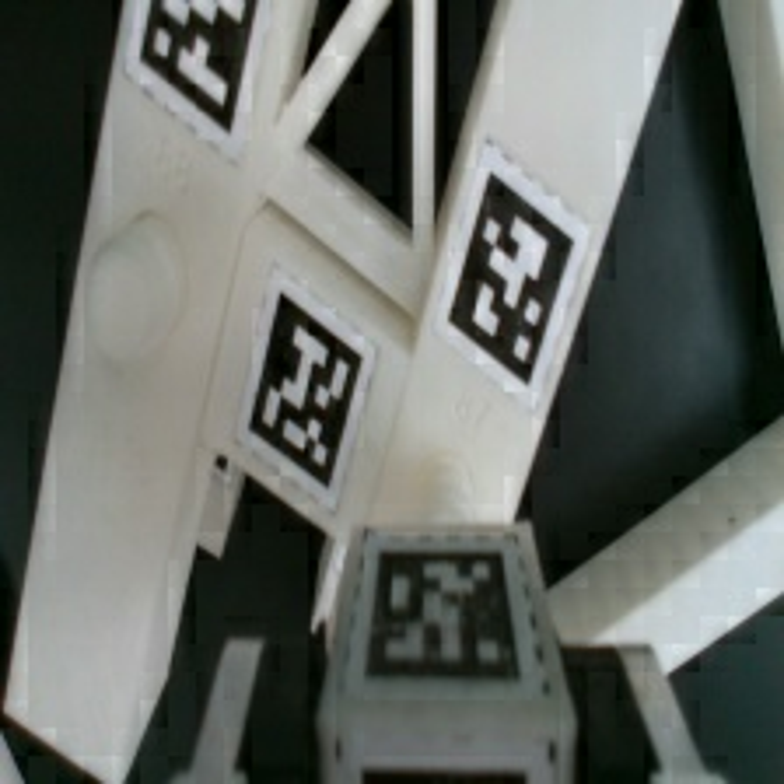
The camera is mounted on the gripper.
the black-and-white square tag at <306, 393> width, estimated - 2.6 centimeters
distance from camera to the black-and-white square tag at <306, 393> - 13.2 centimeters
